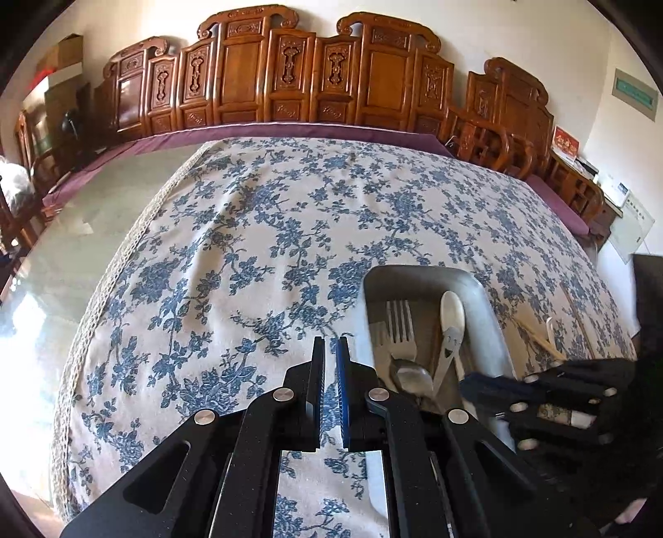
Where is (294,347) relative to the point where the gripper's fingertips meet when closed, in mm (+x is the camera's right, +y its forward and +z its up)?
(-32, 90, -24)

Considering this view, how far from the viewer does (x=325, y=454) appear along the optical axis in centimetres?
16.1

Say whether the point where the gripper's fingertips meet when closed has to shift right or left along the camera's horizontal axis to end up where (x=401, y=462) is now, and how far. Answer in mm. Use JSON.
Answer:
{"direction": "right", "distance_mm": 18}

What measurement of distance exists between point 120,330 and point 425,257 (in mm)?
374

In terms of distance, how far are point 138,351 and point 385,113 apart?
51.32 inches

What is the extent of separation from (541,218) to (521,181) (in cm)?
25.4

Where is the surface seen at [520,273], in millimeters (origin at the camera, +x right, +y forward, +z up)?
(297, 319, 13)

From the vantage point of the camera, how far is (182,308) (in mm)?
227

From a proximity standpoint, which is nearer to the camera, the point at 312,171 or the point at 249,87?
the point at 312,171

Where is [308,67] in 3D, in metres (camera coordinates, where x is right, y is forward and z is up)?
(-0.104, 0.878, 1.007)

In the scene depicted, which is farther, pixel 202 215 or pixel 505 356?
pixel 202 215

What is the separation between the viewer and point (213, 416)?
6.6cm

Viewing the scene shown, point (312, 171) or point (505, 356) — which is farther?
point (312, 171)

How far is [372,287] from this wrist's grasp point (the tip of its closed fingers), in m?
0.10

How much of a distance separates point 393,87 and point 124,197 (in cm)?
120.0

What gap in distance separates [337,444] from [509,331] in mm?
234

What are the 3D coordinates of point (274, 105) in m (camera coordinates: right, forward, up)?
(-0.269, 0.987, 0.846)

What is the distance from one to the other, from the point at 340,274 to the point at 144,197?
393 millimetres

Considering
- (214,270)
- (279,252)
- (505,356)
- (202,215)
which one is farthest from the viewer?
(202,215)

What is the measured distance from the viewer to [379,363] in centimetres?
21.1

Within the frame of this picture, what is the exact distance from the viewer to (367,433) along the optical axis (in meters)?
0.07

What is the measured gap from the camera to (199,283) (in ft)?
0.82

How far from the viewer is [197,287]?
0.25m

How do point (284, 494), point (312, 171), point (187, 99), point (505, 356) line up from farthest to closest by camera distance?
point (187, 99) → point (312, 171) → point (505, 356) → point (284, 494)

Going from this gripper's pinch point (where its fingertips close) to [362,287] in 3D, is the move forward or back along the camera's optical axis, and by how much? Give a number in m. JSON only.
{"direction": "forward", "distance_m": 0.068}

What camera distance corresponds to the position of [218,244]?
293 millimetres

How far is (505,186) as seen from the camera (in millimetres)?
552
